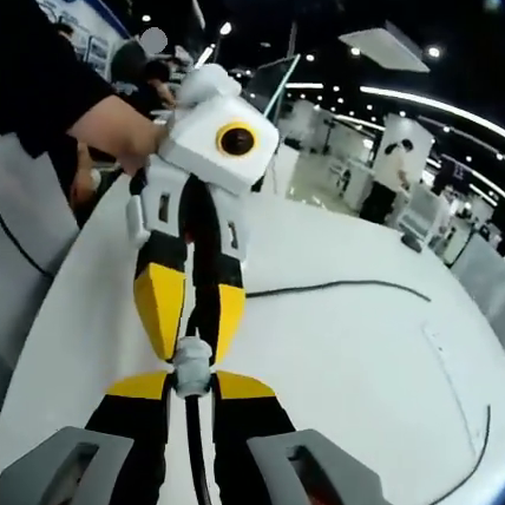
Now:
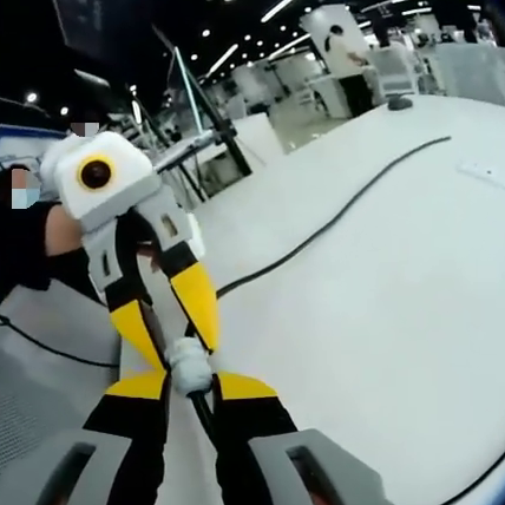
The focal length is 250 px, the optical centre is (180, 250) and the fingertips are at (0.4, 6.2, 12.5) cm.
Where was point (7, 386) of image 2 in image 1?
out of view
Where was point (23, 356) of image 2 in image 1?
out of view
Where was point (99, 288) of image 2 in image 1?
[146, 224]
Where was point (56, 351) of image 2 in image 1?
[5, 225]
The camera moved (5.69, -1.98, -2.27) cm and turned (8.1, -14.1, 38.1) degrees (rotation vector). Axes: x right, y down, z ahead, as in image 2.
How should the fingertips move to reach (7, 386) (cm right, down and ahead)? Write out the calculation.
In image 1: out of view, so can't triangulate
Depth by eye ≈ 19.8 cm
Right of the camera ≈ -19.4 cm
Down from the camera ≈ 15.1 cm
From the fingertips = (right, down, depth) − fingertips = (-19.4, 15.1, 19.8) − (0.4, 6.2, 12.5) = (-19.8, 8.9, 7.3) cm
Between the fingers? no
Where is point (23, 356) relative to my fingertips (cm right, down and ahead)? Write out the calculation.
In image 1: out of view, so can't triangulate
Depth by eye ≈ 23.6 cm
Right of the camera ≈ -18.9 cm
Down from the camera ≈ 12.7 cm
From the fingertips = (right, down, depth) − fingertips = (-18.9, 12.7, 23.6) − (0.4, 6.2, 12.5) = (-19.3, 6.5, 11.1) cm
Between the fingers? no
